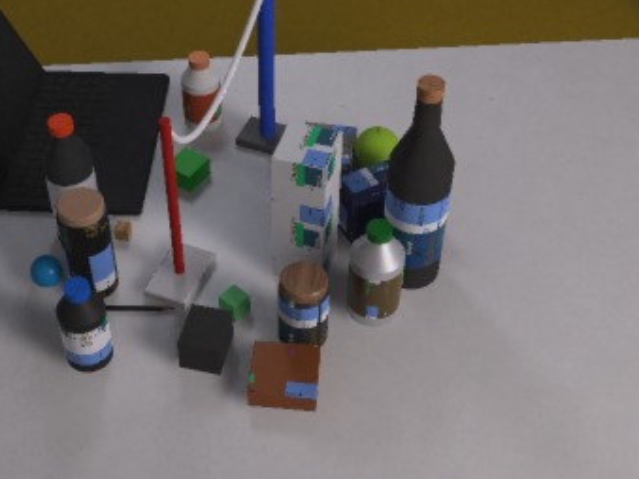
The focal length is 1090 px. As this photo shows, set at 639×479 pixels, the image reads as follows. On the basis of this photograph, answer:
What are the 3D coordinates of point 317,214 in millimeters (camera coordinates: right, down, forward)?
(-3, -31, 1309)

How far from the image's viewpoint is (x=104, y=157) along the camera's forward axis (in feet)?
5.06

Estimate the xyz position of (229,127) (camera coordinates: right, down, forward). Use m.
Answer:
(-0.134, -0.167, 1.611)

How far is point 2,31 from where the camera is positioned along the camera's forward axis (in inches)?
62.59

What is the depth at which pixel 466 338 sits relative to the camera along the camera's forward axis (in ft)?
4.44

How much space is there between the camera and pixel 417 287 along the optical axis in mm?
1403

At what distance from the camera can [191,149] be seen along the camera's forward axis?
5.022 feet

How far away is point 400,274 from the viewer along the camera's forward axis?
1.31 meters

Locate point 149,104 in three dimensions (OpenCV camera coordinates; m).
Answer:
(-0.255, -0.204, 1.625)

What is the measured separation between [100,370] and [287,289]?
25.2 cm

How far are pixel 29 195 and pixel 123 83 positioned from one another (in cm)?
26.8

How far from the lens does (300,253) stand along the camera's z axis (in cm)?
136.9

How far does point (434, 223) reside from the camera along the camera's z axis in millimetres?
1324

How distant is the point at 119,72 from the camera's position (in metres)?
1.68
